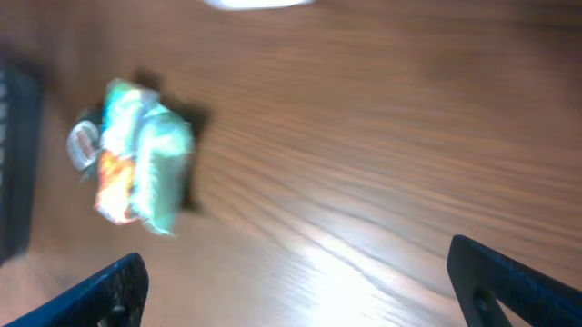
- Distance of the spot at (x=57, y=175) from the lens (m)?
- It's about 0.443 m away.
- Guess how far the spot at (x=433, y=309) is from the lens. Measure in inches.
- Approximately 8.0 in.
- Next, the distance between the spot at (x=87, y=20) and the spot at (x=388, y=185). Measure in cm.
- Approximately 41.8 cm.
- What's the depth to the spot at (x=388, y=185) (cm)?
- Maybe 21.2 cm.
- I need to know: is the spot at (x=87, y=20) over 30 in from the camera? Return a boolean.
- False
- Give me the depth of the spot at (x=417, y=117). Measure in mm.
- Depth: 200 mm.
